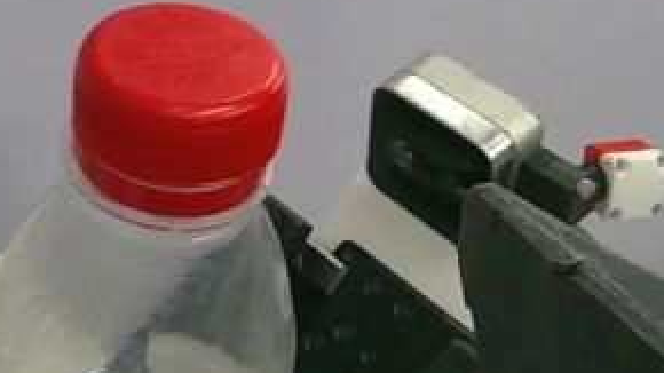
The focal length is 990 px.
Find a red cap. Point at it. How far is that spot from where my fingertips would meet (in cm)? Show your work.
Where the fingertips would meet: at (171, 200), depth ≈ 14.9 cm
Red cap: at (179, 69), depth ≈ 14.0 cm
Forward = object depth - fingertip depth = 14.0 - 14.9 = -0.9 cm
Right of the fingertips ≈ 0.1 cm
Down from the fingertips ≈ -1.9 cm
Total distance = √(forward² + right² + down²) = √((-0.9)² + 0.1² + (-1.9)²) = 2.1 cm
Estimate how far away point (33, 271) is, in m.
0.16
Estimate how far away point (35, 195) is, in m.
0.84
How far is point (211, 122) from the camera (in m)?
0.13
